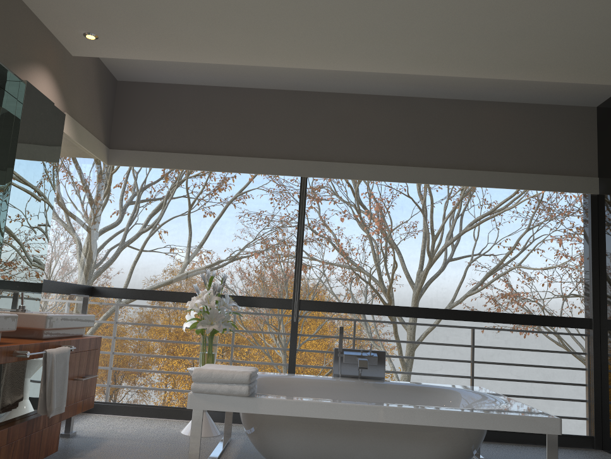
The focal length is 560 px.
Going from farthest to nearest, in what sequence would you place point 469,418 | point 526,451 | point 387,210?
1. point 387,210
2. point 526,451
3. point 469,418

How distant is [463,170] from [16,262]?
3.67 meters

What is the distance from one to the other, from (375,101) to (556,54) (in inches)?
68.6

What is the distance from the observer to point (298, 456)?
126 inches

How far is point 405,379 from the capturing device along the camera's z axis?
17047mm

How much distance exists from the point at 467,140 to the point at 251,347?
4.70 m

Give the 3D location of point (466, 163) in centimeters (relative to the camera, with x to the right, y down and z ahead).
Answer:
(146, -60, 508)

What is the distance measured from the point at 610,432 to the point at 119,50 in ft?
16.1

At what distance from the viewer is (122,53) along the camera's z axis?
4159mm

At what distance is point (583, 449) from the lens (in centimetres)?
470

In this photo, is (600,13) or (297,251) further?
(297,251)

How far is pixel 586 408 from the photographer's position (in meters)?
8.30

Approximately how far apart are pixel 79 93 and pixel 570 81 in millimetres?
3763

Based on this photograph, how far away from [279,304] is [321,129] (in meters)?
1.63

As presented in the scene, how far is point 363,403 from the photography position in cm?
298

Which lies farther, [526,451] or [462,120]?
[462,120]

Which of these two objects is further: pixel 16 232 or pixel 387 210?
pixel 387 210

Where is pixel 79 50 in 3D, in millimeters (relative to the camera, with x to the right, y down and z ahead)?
(-1678, -1333, 4147)

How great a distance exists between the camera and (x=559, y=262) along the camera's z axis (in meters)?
6.95

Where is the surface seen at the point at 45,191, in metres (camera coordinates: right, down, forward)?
(-1.83, -0.27, 3.93)

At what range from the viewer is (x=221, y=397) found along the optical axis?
9.68ft

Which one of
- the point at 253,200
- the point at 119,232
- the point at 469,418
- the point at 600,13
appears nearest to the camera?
the point at 469,418

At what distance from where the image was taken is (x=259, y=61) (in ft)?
13.6
